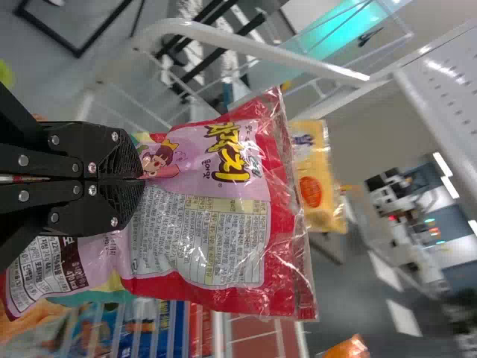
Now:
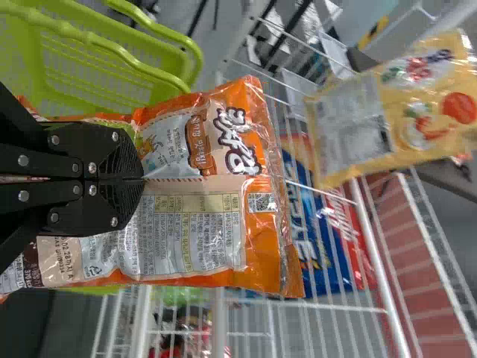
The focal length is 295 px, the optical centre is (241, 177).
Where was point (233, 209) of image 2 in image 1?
moved
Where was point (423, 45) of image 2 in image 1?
[295, 125]
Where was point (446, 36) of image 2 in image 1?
[312, 123]
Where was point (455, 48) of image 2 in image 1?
[317, 137]
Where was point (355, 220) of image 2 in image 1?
hidden
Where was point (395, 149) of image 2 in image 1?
hidden
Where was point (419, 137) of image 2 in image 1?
hidden
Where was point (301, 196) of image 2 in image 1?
hidden
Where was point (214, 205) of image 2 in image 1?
moved
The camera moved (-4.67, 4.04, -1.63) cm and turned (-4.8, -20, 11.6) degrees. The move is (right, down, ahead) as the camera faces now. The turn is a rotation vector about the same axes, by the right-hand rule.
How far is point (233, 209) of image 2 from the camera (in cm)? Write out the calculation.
In image 1: it moved, so can't triangulate
Depth by eye ≈ 17.4 cm
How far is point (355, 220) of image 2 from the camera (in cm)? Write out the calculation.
In image 1: hidden, so can't triangulate
Depth by eye ≈ 45.6 cm
